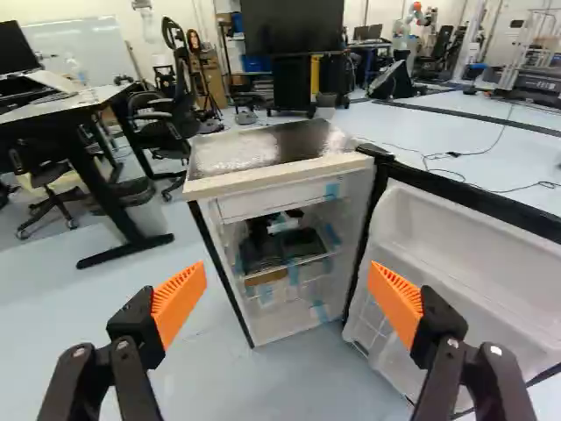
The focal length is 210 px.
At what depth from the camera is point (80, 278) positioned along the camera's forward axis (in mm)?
1257

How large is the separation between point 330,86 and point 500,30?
6.912 meters

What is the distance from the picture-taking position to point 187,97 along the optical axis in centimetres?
147.3

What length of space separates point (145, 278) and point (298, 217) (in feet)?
3.349

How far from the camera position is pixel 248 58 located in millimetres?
4099

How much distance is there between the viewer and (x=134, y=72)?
3.661 metres

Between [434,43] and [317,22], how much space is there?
207.70 inches

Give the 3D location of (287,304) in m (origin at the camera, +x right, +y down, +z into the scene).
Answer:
(-0.011, 0.391, 0.962)

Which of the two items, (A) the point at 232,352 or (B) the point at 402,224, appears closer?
(B) the point at 402,224

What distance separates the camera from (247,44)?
3461 mm

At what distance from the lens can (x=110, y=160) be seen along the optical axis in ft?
7.775

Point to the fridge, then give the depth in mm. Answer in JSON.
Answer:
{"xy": [280, 158], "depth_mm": 509}

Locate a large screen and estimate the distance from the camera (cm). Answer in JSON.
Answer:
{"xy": [291, 29], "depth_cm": 320.2}

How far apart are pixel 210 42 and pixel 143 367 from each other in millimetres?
5627

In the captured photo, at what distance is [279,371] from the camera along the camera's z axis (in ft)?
2.762

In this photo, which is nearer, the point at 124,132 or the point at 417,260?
the point at 417,260

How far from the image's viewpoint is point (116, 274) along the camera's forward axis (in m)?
1.265

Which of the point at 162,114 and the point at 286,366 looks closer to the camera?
the point at 286,366

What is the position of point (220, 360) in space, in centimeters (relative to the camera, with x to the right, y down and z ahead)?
(-29.4, 59.7, 88.5)

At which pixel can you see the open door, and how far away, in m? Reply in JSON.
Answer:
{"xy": [465, 264], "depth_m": 0.405}
